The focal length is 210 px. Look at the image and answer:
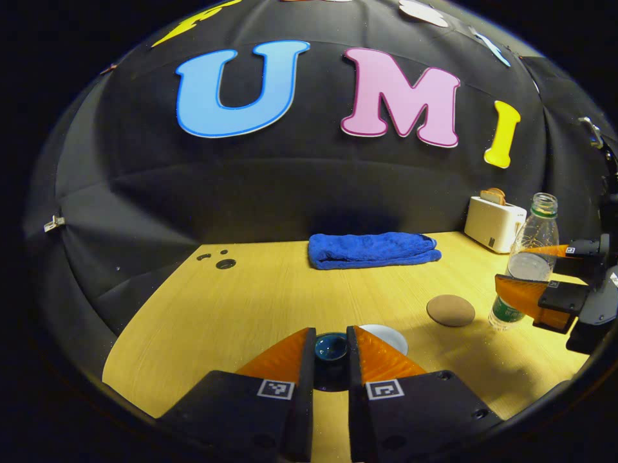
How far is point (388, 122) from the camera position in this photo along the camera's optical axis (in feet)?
1.342

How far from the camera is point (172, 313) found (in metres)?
0.300

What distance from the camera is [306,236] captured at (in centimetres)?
60.0

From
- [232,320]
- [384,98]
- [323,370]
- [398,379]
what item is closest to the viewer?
[398,379]

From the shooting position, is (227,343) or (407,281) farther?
(407,281)

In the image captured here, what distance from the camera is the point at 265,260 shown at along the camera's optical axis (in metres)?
0.519

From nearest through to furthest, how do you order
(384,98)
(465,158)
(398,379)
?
(398,379), (384,98), (465,158)

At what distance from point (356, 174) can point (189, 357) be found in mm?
558

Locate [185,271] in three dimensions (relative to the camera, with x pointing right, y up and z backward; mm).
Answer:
(-330, -116, -464)

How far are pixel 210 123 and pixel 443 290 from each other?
658 mm

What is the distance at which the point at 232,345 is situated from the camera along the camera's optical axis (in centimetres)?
24.5

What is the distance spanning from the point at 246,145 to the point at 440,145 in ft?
1.657

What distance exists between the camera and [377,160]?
0.470 metres

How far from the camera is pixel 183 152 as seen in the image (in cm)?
41.4

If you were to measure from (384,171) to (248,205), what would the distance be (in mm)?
374

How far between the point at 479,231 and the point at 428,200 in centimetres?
21.9

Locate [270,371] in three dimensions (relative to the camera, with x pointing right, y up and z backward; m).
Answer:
(-0.019, -0.072, -0.072)

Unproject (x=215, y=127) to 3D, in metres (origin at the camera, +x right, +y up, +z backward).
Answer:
(-0.225, 0.274, -0.385)

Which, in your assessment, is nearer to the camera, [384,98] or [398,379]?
[398,379]

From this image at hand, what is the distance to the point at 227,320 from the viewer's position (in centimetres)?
30.0

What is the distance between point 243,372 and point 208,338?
0.255m

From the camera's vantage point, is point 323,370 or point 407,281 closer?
point 323,370

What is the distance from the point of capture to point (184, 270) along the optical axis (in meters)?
0.468
